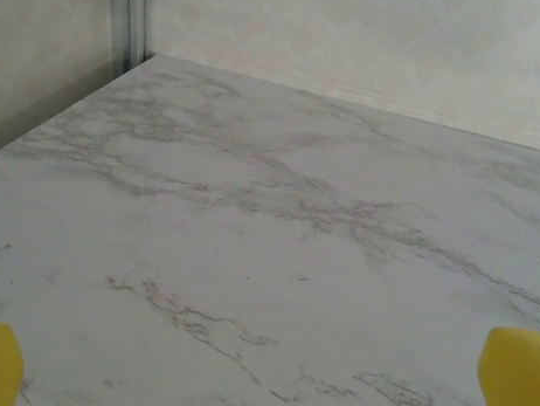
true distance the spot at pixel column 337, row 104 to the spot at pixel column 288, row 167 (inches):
6
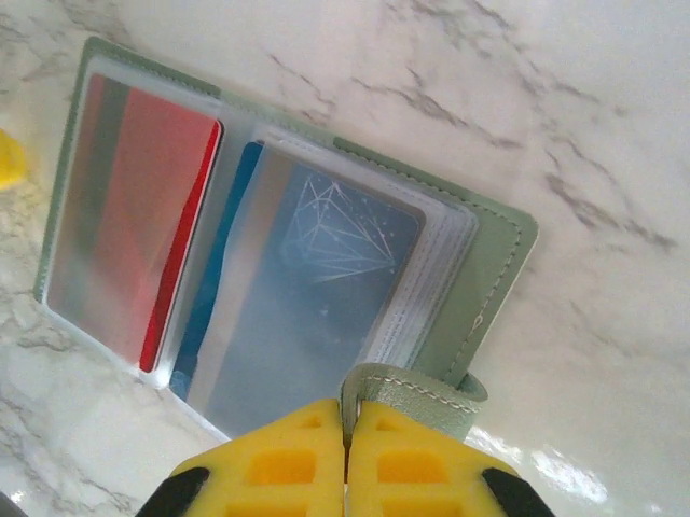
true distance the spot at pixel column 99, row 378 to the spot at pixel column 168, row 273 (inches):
3
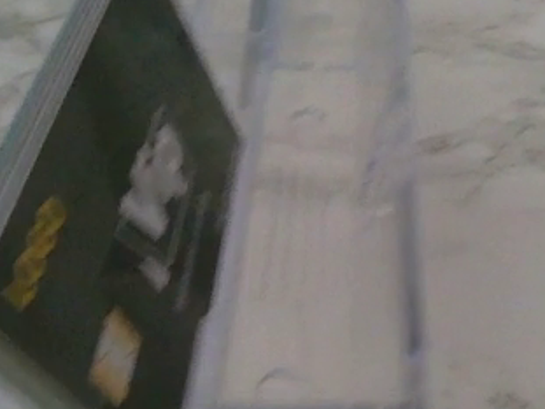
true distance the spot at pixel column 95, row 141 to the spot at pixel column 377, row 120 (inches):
6
